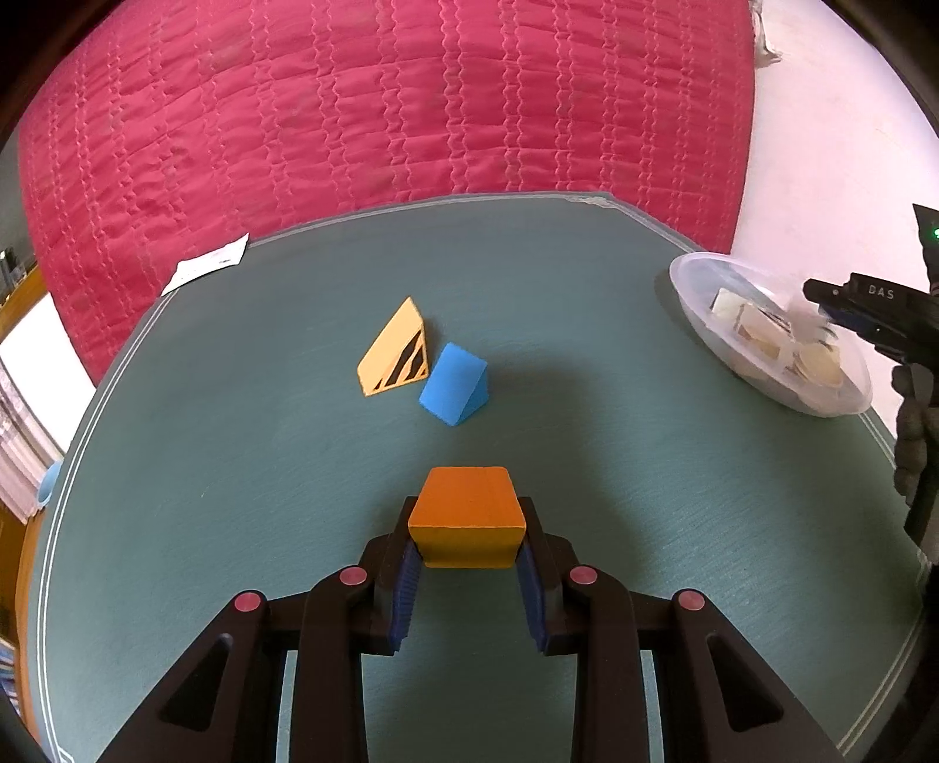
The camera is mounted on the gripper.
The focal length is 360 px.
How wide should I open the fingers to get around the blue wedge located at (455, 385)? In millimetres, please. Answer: roughly 34 mm
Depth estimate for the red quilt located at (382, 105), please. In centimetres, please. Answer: Around 40.2 cm.
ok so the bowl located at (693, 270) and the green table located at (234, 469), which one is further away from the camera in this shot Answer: The bowl, I'd say.
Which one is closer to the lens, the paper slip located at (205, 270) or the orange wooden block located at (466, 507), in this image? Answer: The orange wooden block is closer.
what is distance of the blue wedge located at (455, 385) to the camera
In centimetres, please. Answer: About 18.9 cm.
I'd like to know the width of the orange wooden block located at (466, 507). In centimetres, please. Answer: The orange wooden block located at (466, 507): about 3.3 cm.
